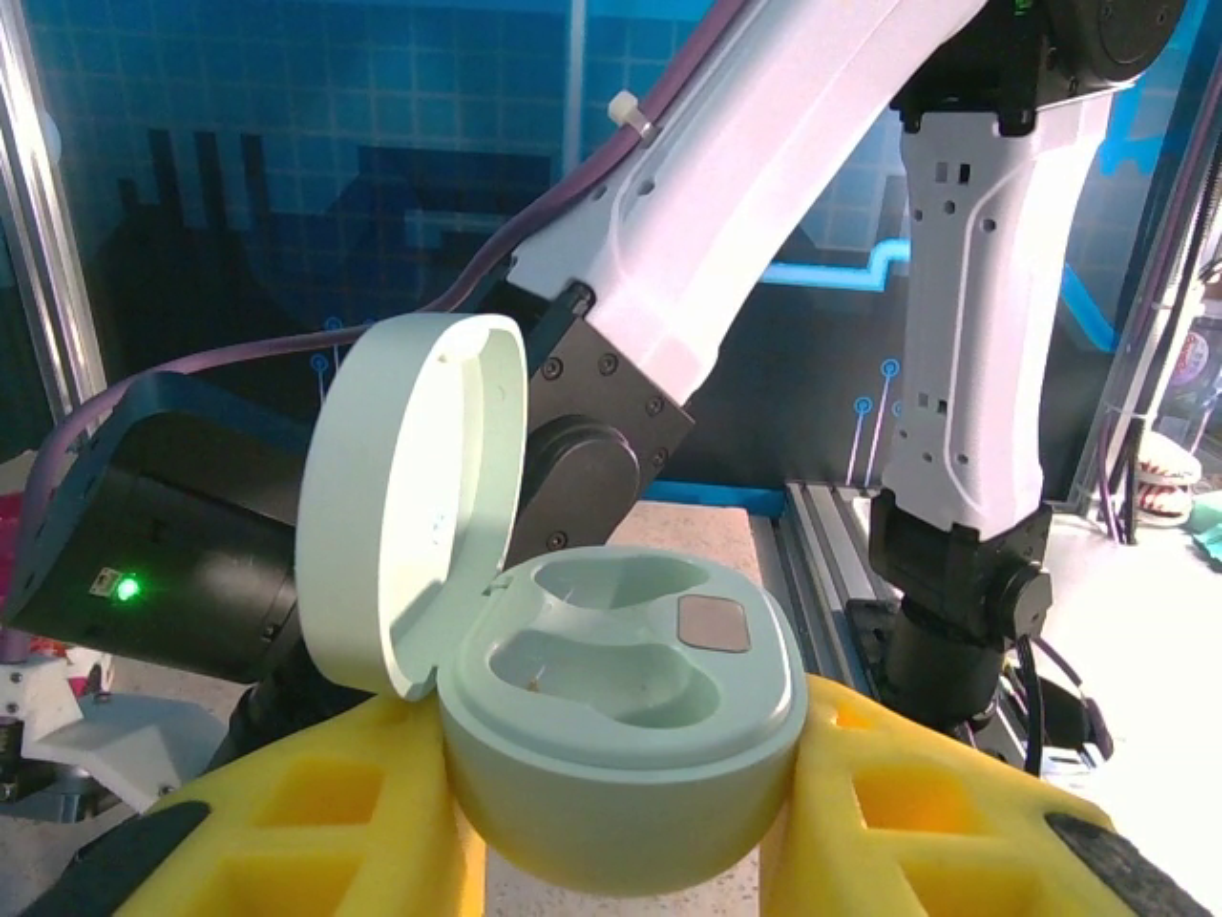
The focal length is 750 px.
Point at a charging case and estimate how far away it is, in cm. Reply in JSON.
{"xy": [621, 686], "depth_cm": 7.9}
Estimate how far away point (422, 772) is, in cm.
6.7
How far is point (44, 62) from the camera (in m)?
0.65
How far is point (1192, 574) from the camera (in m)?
0.63
